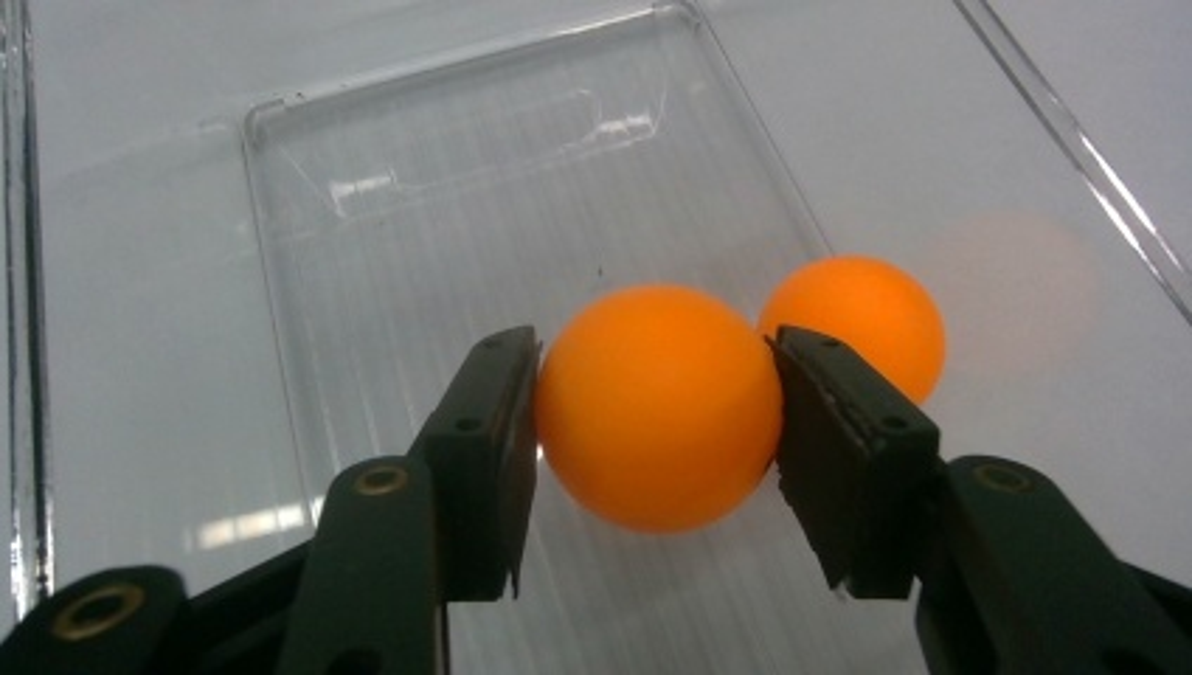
Find the true width of the orange ball at (659, 389). Give it in cm. -> 3.6 centimetres
Let me know the depth of the orange ball at (659, 389). Give it in cm. -> 8.2 centimetres
